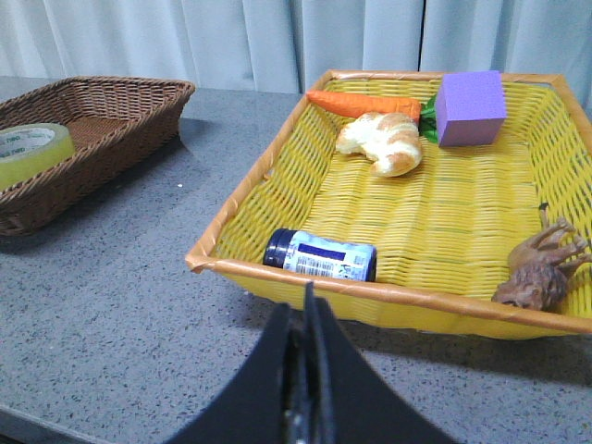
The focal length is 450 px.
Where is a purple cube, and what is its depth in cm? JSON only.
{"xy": [472, 115], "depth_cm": 48.2}
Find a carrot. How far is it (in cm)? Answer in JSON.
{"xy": [344, 104], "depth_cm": 52.9}
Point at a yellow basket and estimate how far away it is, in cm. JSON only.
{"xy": [445, 222], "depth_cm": 42.3}
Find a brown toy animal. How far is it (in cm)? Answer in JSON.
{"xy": [541, 272], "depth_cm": 30.4}
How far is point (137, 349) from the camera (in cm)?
33.1
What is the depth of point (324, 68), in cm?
75.3
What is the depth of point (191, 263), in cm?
30.8
